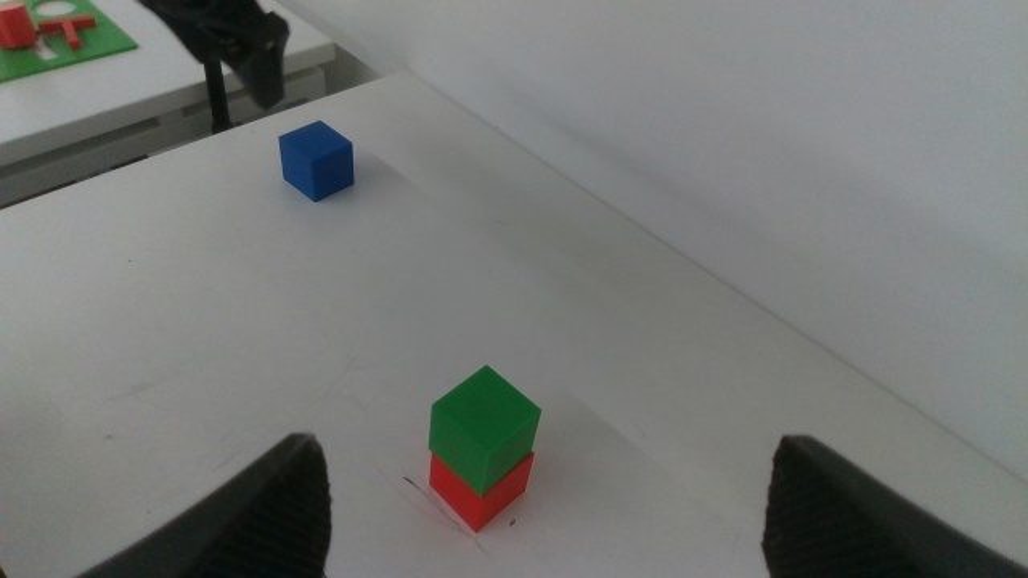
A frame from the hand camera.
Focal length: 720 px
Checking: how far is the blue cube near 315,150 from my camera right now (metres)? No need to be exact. 0.70 metres
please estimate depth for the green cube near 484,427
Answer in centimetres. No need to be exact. 44 centimetres
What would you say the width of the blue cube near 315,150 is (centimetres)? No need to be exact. 8 centimetres
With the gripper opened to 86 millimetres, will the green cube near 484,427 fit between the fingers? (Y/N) Y
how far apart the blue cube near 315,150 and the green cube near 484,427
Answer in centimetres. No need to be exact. 38 centimetres
